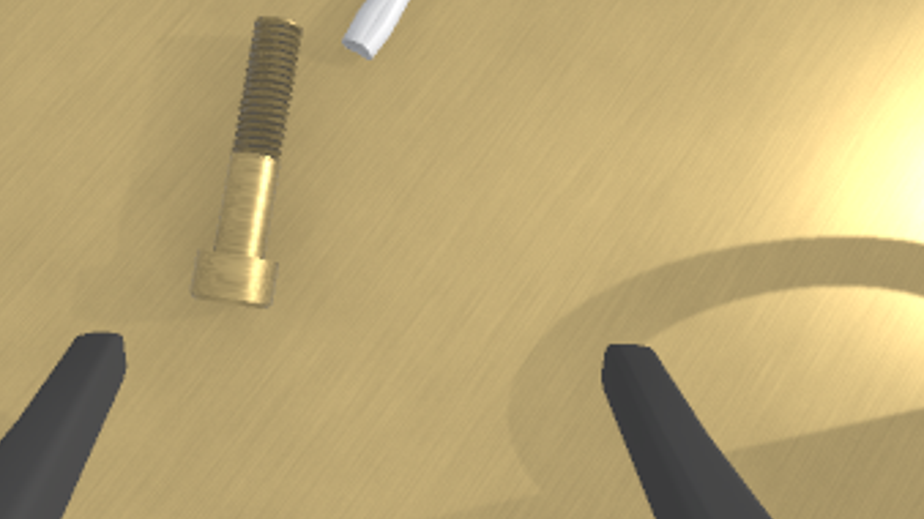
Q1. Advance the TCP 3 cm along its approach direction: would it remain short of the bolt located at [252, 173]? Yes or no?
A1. Yes

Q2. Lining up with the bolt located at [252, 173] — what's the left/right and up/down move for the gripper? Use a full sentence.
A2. For the TCP to aim directly at the bolt located at [252, 173], the required in-plane correction is 2.1 cm to the left and 0.9 cm up.

